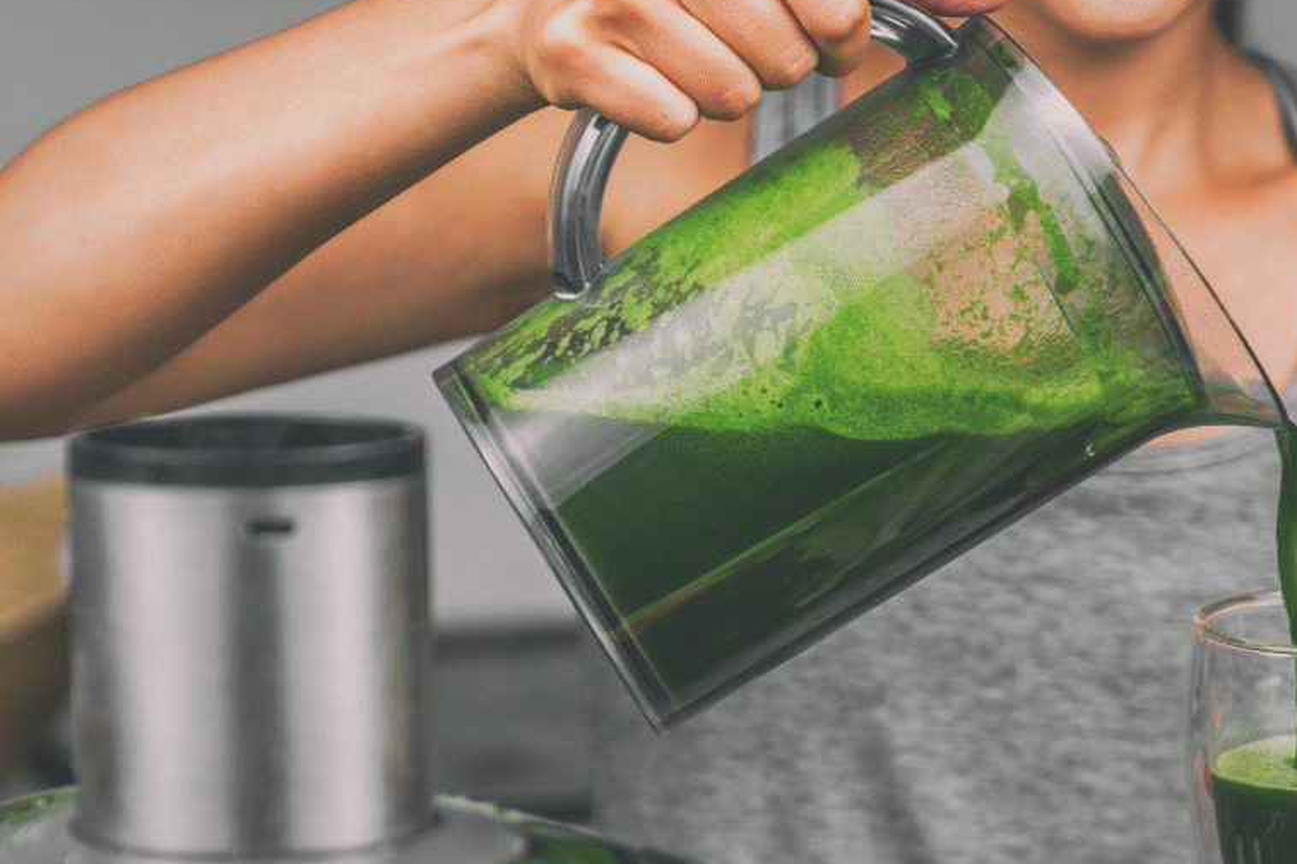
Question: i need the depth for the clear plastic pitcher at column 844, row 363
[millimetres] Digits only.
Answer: 889

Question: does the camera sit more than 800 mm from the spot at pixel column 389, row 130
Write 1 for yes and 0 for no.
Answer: 1

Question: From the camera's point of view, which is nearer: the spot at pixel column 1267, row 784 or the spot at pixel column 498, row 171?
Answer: spot at pixel column 1267, row 784

